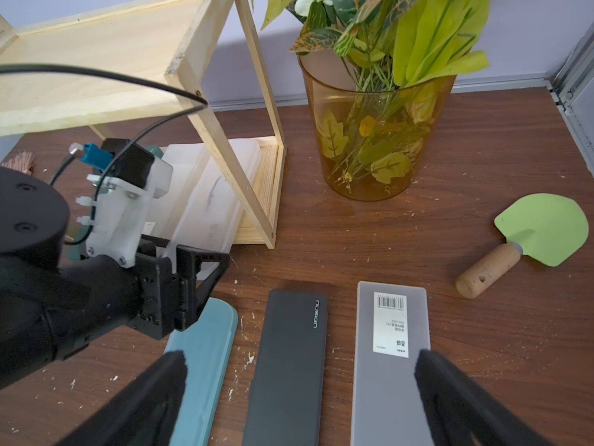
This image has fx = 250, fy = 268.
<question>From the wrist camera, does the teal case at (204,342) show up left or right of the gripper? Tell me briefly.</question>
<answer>The teal case at (204,342) lies to the gripper's left.</answer>
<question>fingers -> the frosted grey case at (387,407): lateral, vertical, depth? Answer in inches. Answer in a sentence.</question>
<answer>Relative to the gripper's fingertips, the frosted grey case at (387,407) is positioned 3 in to the right, 6 in down and 3 in forward.</answer>
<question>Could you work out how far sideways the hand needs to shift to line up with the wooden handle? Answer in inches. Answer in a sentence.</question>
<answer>The horizontal offset in the image from the tool tip to the wooden handle is 8 in to the right.</answer>
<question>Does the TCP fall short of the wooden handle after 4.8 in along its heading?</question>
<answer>Yep</answer>
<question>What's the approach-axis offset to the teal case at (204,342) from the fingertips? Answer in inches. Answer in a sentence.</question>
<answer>Along where the gripper points, the separation between its tips and the teal case at (204,342) is 6 in.</answer>
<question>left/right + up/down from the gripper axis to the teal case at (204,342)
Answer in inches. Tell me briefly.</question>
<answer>You'd move 4 in to the left and 6 in down.</answer>
